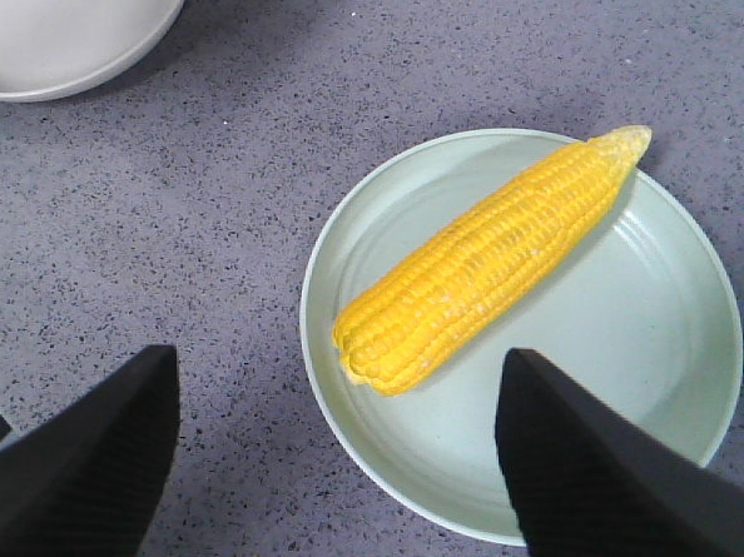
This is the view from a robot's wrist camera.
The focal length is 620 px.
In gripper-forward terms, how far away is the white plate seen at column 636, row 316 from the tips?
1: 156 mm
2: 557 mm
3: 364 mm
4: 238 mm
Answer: 1
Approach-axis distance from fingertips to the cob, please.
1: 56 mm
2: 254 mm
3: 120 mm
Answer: 3
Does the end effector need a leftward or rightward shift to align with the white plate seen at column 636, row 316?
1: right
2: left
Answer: 1
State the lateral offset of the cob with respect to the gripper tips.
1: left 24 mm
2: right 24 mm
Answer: 2
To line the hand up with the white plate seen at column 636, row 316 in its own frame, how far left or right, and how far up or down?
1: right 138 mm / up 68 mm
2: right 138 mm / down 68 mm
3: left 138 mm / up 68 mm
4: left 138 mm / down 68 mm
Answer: 2
